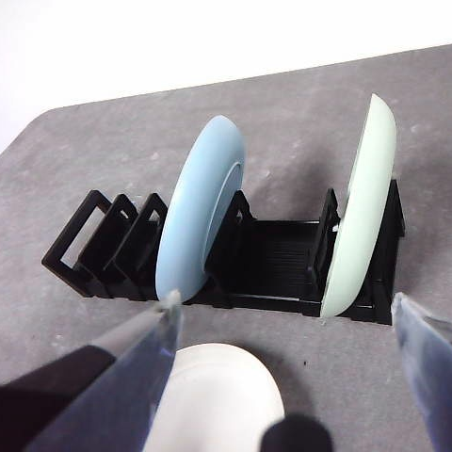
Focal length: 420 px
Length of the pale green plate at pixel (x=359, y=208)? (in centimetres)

approximately 17.1 cm

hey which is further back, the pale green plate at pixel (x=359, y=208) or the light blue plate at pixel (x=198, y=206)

the light blue plate

